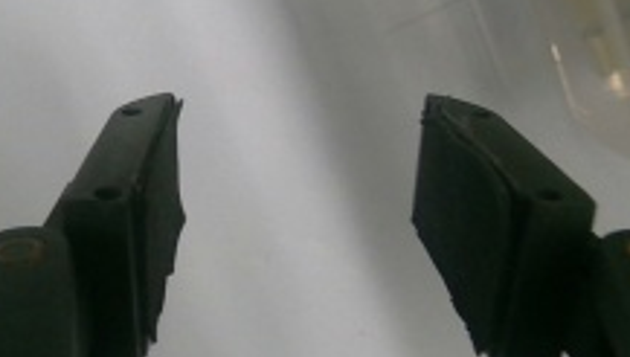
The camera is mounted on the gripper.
State how much farther from the camera pixel (352,74) is than pixel (18,326). Answer in inches. A rough figure will do. roughly 5 in
State how much farther from the camera pixel (550,42) is than pixel (114,230). Answer in inches. A rough figure will do. roughly 5 in
Give me the depth of pixel (33,349). Answer in inches. A rough figure will do. roughly 2 in
Need depth of pixel (126,251) from the camera. Answer in inches. A rough figure will do. roughly 3 in
Depth of pixel (526,216) from the viewer, in inches? A rough figure will do. roughly 3 in
Q: distance between pixel (352,74) and pixel (526,216), in inches? A rough figure will do. roughly 5 in
Q: distance between pixel (33,349) and pixel (550,42), in inches? A rough figure will do. roughly 7 in
